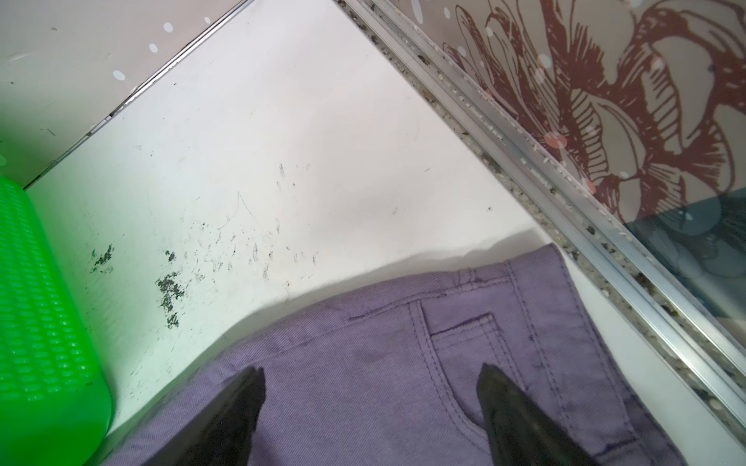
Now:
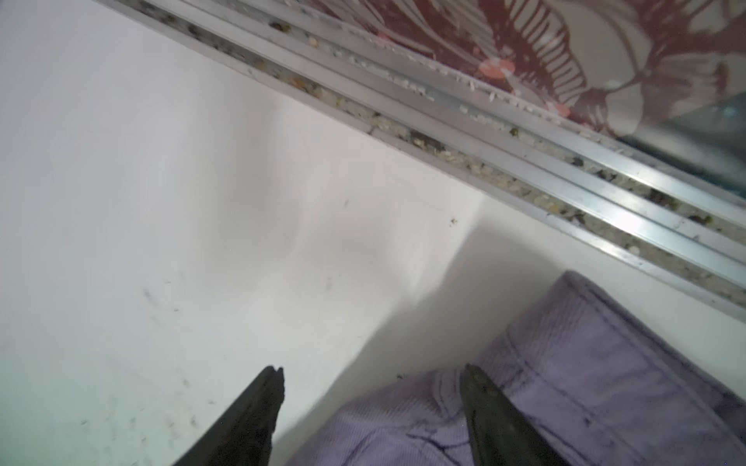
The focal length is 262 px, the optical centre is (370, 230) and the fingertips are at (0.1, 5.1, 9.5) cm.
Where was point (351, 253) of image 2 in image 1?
[418, 200]
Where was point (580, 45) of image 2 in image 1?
[607, 140]
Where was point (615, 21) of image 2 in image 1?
[627, 131]
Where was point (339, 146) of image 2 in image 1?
[438, 136]
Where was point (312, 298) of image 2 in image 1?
[380, 215]
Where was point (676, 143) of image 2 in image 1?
[660, 239]
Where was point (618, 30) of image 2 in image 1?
[629, 137]
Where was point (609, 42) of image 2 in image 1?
[624, 143]
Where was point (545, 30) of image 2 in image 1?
[589, 122]
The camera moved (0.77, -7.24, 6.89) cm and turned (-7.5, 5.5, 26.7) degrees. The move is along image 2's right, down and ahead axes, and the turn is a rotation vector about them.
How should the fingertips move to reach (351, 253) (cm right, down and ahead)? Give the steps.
In image 1: (418, 200)
Lens distortion: small
Without the rotation = (418, 200) rotated by (7.5, -5.5, -26.7) degrees = (367, 153)
Disparity in y = 153 - 253 = -100 px
Pixels from centre = 153 - 230 = -77 px
Depth = (focal length × move down - pixels from centre × move ahead) / disparity = (262 × (-7.24) - (-77) × 6.89) / (-100) = (-1896.88 - (-530.53)) / (-100) = -1366.35 / (-100) = 13.7 cm
Right of the camera = (x - centre x) × depth / focal length = (351 - 370) × 13.7 / 262 = -1.0 cm
Down from the camera = (y - centre y) × depth / focal length = (253 - 230) × 13.7 / 262 = 1.2 cm
From the fingertips = (right, down, depth) - fingertips = (-1.0, 1.2, 13.7) - (0.1, 5.1, 9.5) = (-1.1, -3.9, 4.2) cm
Between the fingers? no
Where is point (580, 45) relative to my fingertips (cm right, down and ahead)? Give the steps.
In image 1: (607, 140)
Lens distortion: small
Without the rotation = (607, 140) rotated by (7.5, -5.5, -26.7) degrees = (510, 14)
Disparity in x = 510 - 580 = -70 px
Pixels from centre = 510 - 370 = 140 px
Depth = (focal length × move right - pixels from centre × move ahead) / disparity = (262 × 0.77 - 140 × 6.89) / (-70) = (201.74 - 964.6) / (-70) = -762.86 / (-70) = 10.9 cm
Right of the camera ≈ 8.8 cm
Down from the camera ≈ -7.2 cm
From the fingertips = (right, down, depth) - fingertips = (8.8, -7.2, 10.9) - (0.1, 5.1, 9.5) = (8.7, -12.3, 1.4) cm
Between the fingers? no
